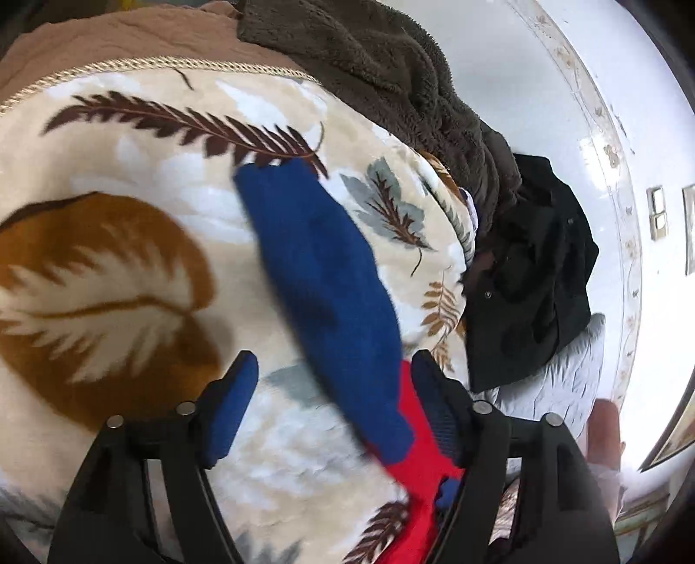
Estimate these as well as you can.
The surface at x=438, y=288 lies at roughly 35 centimeters from the camera.
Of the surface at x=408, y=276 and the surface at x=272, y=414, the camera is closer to the surface at x=272, y=414.
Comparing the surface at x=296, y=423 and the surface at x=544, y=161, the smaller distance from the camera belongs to the surface at x=296, y=423.
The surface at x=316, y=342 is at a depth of 17 centimeters.
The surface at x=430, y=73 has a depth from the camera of 28 centimeters.
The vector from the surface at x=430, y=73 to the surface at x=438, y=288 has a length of 32 centimeters.
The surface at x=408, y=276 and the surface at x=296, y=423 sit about 20 centimeters from each other.
